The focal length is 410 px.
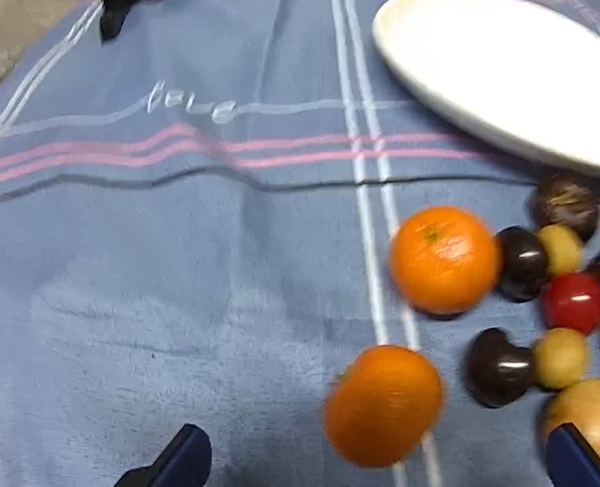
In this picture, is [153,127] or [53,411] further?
[153,127]

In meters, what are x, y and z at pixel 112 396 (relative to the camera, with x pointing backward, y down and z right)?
(-0.158, 0.062, -0.085)

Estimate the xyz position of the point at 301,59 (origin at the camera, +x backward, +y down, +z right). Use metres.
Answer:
(-0.297, -0.143, -0.004)

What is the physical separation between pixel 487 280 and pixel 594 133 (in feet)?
0.633

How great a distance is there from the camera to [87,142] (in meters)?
0.254

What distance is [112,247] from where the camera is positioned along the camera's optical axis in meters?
0.202

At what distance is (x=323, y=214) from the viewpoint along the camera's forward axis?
21.1 cm

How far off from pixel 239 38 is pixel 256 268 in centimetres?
23.2

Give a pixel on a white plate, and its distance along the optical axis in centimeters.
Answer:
(525, 79), 28.0 centimeters

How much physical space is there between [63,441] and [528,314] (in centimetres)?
22.6

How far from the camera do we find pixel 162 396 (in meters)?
0.158

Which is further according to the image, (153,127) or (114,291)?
(153,127)

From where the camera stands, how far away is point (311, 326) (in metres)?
0.173

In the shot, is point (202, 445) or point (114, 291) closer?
point (202, 445)

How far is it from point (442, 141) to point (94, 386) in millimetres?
231

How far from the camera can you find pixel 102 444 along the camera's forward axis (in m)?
0.145

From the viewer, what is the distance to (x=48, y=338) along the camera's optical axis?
0.571 ft

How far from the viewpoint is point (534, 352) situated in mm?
142
